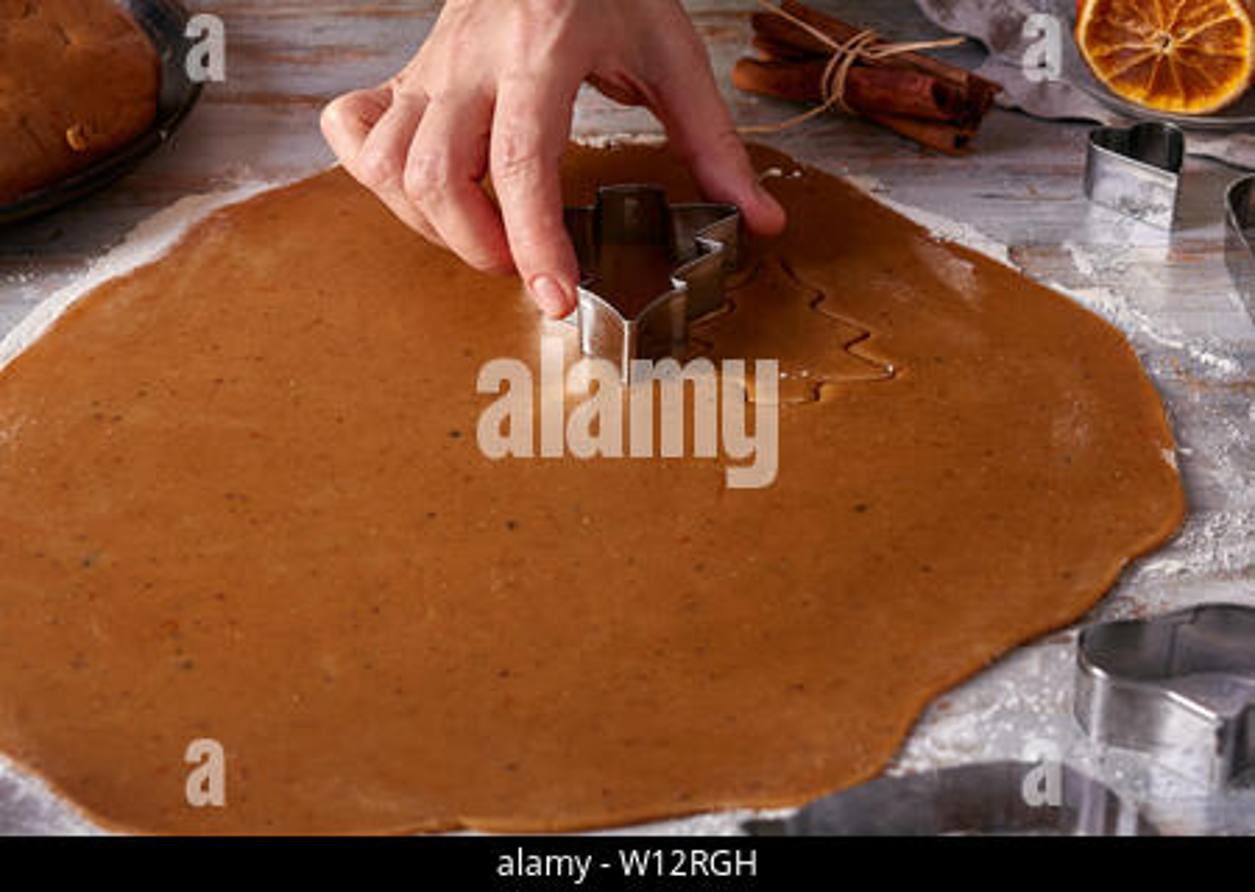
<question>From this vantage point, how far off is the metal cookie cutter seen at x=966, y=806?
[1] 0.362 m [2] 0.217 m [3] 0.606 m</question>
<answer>3</answer>
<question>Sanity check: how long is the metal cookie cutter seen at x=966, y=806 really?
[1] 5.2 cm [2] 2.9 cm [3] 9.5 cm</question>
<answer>3</answer>
